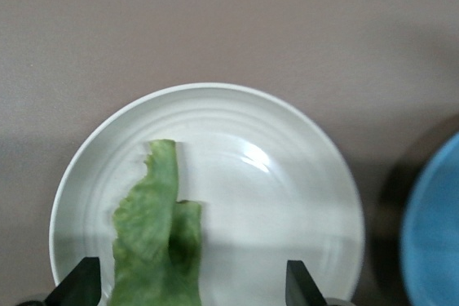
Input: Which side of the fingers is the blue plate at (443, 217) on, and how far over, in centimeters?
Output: 17.8 cm right
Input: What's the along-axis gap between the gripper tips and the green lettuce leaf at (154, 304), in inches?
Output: ~1.5 in
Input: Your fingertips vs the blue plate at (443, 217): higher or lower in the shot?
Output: lower
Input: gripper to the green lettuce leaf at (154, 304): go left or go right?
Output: left
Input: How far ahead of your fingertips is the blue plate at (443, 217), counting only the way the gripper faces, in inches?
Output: ~2.6 in
